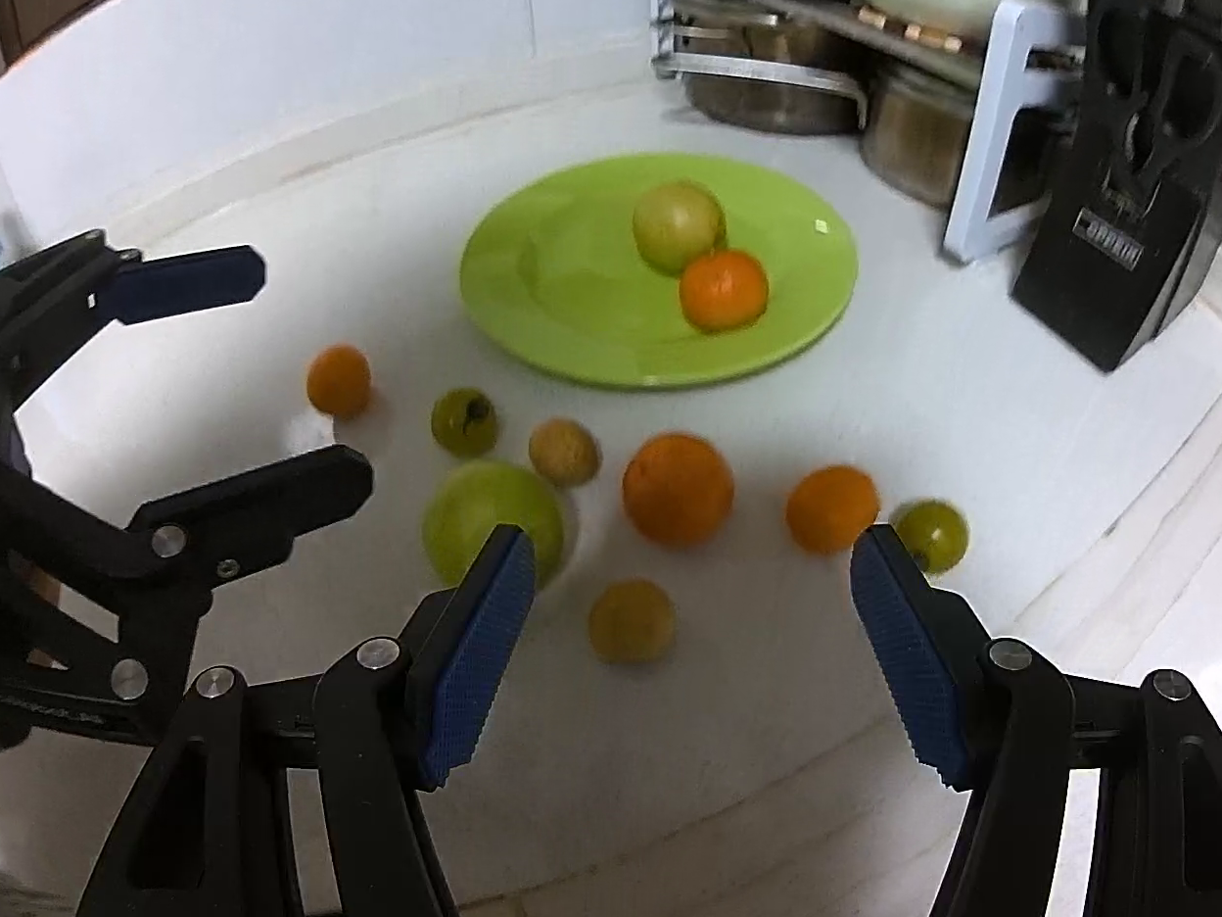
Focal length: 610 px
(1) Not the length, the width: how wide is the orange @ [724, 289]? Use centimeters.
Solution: 4
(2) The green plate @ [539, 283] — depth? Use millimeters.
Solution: 322
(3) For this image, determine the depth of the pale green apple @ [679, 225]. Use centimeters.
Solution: 30
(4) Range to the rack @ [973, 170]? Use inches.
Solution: 11
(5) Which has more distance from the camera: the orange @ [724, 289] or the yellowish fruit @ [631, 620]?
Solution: orange
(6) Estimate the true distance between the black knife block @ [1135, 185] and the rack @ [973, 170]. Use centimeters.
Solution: 9
